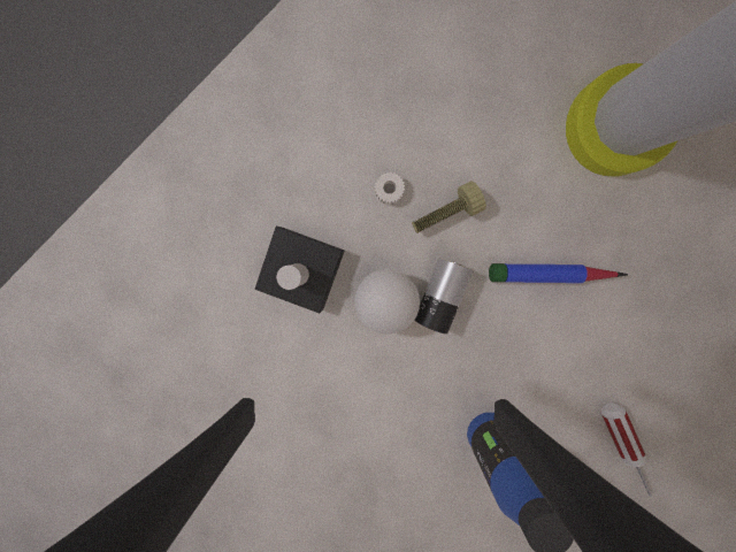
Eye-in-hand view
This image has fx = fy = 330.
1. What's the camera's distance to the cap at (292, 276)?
10.4 in
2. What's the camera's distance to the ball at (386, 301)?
10.2 in
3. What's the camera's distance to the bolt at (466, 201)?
11.3 in
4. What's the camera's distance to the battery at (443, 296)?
11.1 in
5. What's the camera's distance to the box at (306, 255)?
11.5 in
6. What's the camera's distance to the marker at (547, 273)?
11.5 in
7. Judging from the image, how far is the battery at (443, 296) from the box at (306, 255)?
4.9 in
